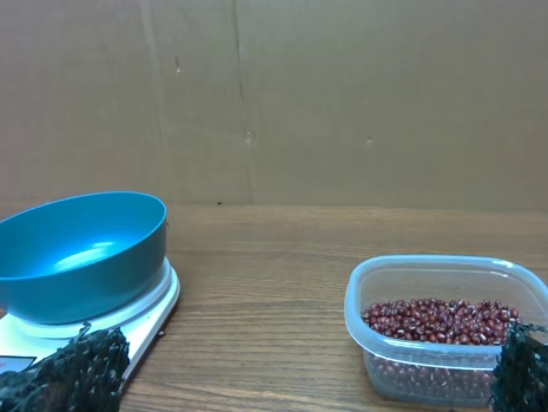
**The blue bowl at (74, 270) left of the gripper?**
Yep.

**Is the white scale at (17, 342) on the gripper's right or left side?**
I'm going with left.

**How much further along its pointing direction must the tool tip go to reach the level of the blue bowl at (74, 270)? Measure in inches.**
6.9 inches.

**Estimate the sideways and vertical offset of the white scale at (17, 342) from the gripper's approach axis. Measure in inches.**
Move 10.4 inches to the left and 6.8 inches down.

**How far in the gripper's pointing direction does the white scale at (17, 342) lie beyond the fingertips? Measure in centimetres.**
Roughly 18.1 centimetres ahead of the tips.

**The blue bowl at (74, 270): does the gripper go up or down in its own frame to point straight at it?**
For pointing at the blue bowl at (74, 270), the required vertical shift in the gripper's frame is down.

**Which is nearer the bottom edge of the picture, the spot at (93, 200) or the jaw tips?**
The jaw tips are nearer the bottom of the picture than the spot at (93, 200).

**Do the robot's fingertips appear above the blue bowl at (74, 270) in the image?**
Nope.

